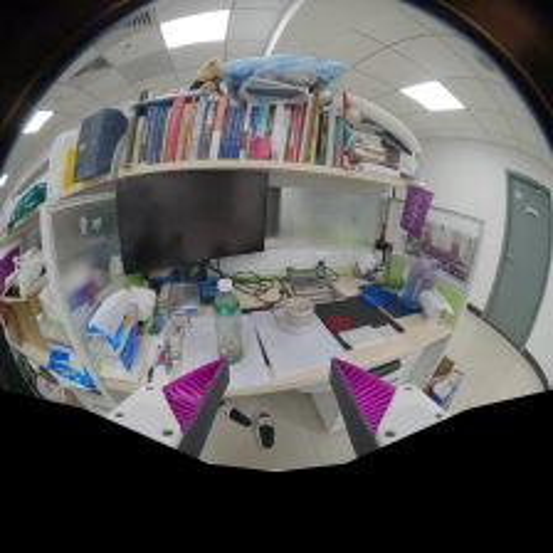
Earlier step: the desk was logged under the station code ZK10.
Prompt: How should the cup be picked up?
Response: Grip it gently and keep it upright in case it holds liquid.

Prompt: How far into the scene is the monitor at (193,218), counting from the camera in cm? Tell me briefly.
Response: The monitor at (193,218) sits 68.3 centimeters from the camera.

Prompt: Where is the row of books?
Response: on the shelf above the monitor

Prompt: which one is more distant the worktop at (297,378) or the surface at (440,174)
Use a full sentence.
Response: In terms of distance to the camera, between the worktop at (297,378) and the surface at (440,174) the larger belongs to the surface at (440,174).

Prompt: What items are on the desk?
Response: bottle, cup, papers, cables, monitor

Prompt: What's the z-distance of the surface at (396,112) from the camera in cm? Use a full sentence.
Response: Along the camera's viewing axis, the surface at (396,112) is 164.8 centimeters out.

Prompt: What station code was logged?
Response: ZK10

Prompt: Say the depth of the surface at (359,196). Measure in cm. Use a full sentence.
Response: From the lens, the surface at (359,196) is about 96.0 centimeters away.

